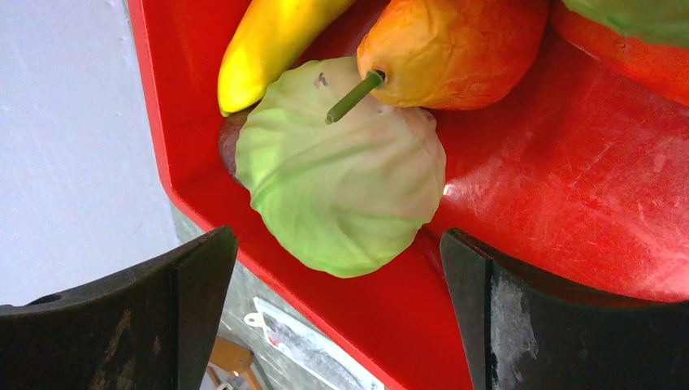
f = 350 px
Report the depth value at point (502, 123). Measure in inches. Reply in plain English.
Depth: 6.2 inches.
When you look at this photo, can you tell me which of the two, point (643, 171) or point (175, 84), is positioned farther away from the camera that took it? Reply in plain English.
Point (175, 84) is farther.
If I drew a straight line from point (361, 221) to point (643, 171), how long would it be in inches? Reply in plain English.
Around 4.4 inches.
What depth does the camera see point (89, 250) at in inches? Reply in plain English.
Roughly 15.5 inches.
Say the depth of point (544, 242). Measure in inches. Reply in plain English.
It's about 6.8 inches away.
